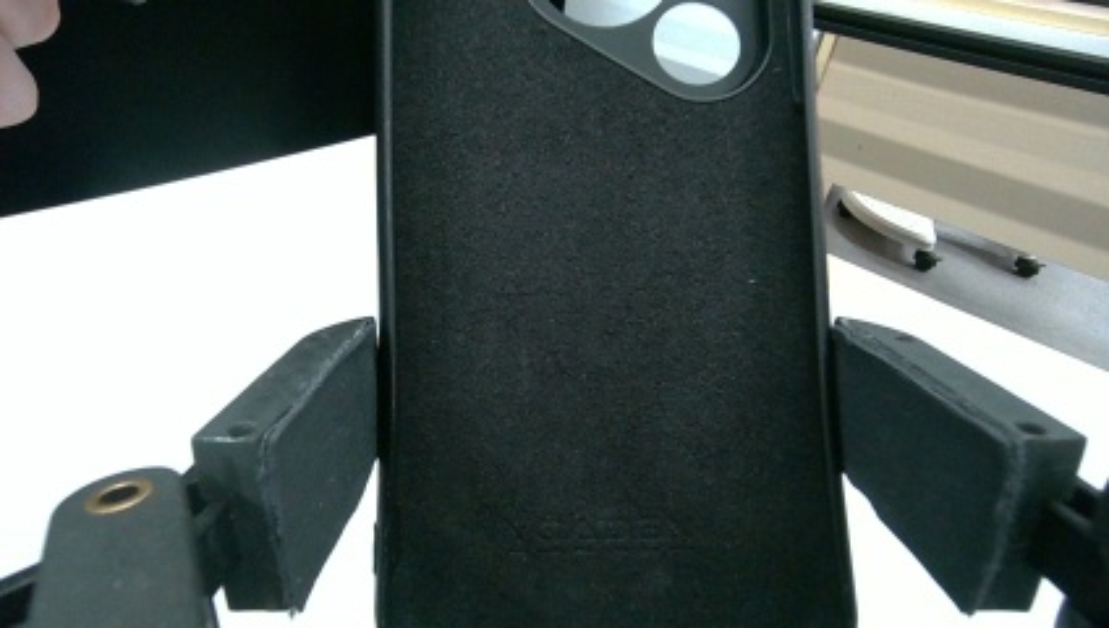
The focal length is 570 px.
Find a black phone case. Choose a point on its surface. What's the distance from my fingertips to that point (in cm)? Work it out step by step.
Where the fingertips would meet: pixel (597, 346), depth ≈ 11.2 cm
Black phone case: pixel (610, 480), depth ≈ 8.7 cm
Forward = object depth − fingertip depth = 8.7 − 11.2 = -2.5 cm
Right of the fingertips ≈ 0.0 cm
Down from the fingertips ≈ 1.9 cm
Straight-line distance = √(forward² + right² + down²) = √((-2.5)² + 0.0² + 1.9²) = 3.1 cm
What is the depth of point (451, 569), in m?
0.08
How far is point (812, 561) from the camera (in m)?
0.09
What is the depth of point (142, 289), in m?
0.32
